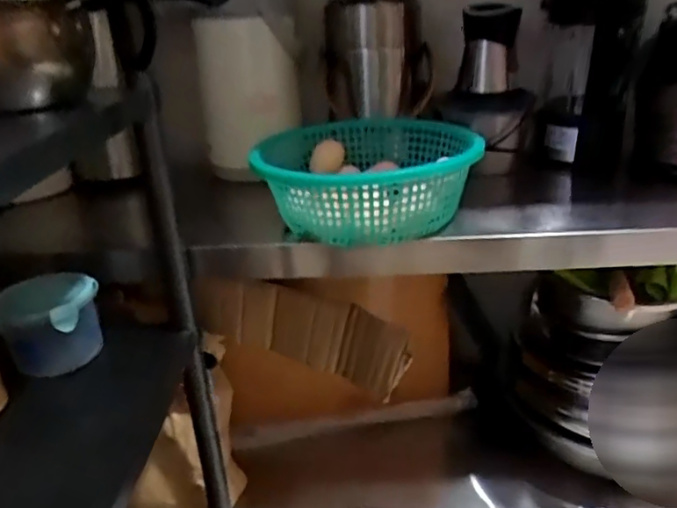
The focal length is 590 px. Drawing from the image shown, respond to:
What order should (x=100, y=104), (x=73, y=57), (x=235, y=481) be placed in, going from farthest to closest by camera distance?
(x=235, y=481) → (x=100, y=104) → (x=73, y=57)

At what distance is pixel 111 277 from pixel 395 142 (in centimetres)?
42.7

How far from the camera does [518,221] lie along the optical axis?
2.422 ft

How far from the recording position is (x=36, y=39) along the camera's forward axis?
0.505 meters

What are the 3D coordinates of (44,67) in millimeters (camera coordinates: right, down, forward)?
(-255, -162, 519)

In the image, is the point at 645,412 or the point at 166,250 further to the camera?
the point at 645,412

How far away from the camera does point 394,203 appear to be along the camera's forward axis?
651 mm

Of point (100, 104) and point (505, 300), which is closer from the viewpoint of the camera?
point (100, 104)

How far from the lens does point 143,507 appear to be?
847mm

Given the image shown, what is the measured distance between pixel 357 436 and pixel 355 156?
0.500 meters

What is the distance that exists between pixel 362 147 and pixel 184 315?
359 mm

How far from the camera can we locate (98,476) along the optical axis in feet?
2.367

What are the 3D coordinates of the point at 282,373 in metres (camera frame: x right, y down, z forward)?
(-0.092, 0.195, 0.970)

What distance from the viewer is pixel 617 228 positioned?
2.307ft

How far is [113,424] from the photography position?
72.6cm

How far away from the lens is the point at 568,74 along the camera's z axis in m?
0.951

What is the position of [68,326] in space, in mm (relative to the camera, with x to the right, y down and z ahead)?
(-289, 77, 639)

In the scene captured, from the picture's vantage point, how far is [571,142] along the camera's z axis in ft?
3.068

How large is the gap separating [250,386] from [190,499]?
0.192 m

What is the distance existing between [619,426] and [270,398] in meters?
0.543

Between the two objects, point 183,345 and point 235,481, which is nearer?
point 183,345

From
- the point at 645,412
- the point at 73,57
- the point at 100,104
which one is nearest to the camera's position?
the point at 73,57

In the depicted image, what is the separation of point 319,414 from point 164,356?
14.85 inches
